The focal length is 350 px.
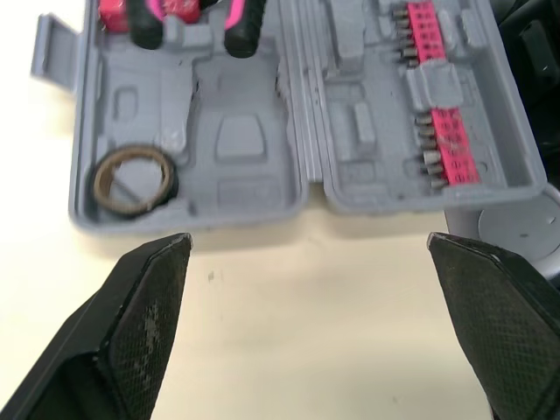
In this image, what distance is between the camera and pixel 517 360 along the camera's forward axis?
64 mm

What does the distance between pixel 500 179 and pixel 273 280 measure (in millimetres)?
139

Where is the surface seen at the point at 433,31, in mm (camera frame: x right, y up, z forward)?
(92, 109, 206)

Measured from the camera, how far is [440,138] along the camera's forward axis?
189 mm

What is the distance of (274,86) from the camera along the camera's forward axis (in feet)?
0.675

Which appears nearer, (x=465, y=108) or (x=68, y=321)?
(x=68, y=321)

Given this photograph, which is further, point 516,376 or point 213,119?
point 213,119

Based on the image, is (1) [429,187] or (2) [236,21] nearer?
(2) [236,21]

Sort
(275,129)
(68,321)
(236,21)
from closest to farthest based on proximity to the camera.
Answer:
(68,321), (236,21), (275,129)

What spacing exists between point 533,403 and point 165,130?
7.32 inches

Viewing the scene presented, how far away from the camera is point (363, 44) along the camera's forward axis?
0.204 meters

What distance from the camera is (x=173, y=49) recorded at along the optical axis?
207 millimetres

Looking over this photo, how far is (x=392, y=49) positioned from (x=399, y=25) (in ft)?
0.055

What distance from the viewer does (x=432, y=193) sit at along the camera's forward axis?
0.624ft

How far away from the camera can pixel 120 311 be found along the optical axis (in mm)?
60

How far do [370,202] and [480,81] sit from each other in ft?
0.357

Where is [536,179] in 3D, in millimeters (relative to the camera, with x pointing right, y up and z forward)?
(136, 17, 181)

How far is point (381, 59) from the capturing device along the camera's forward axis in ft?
0.689

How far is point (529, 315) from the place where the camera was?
6.1 centimetres

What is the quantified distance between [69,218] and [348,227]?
0.463 ft

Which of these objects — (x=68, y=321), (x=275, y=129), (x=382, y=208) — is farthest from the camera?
(x=275, y=129)

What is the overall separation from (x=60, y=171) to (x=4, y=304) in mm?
72

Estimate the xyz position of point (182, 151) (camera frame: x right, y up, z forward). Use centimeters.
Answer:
(-5.4, 3.2, 18.8)
